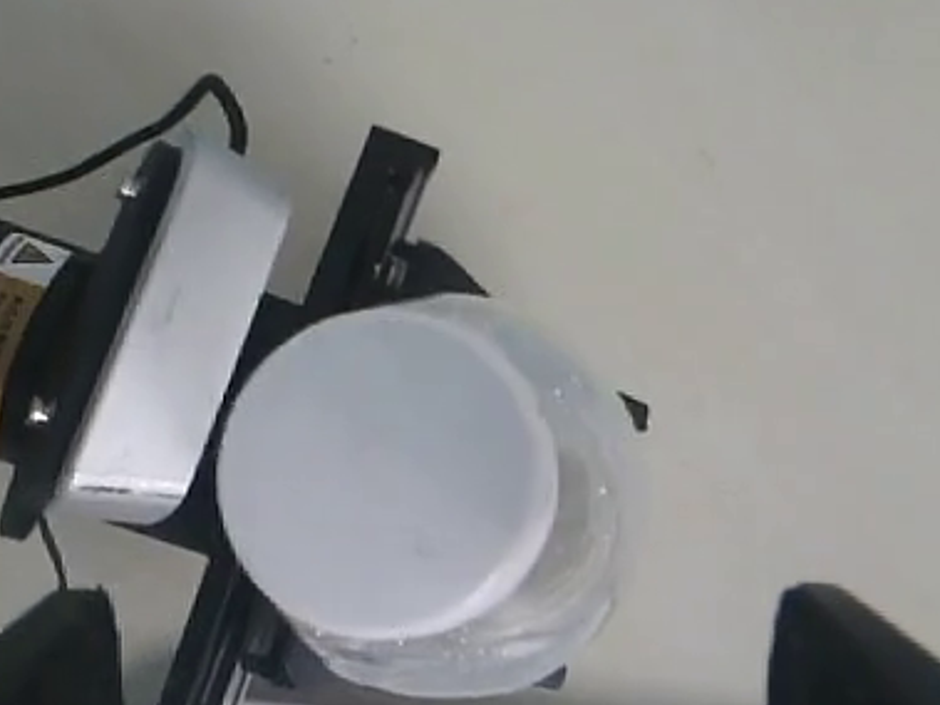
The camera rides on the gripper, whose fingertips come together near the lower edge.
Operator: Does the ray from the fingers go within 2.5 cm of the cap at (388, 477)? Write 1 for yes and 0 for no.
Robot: 1
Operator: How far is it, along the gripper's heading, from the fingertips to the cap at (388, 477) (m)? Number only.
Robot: 0.025
